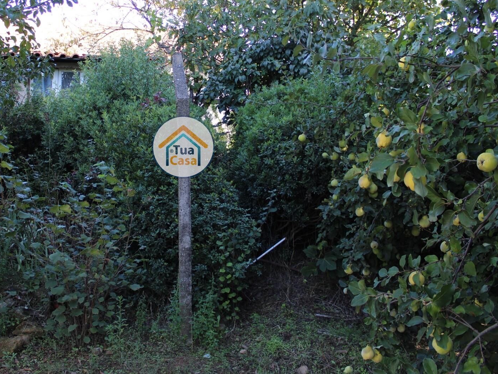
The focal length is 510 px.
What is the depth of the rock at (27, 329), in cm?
393.9
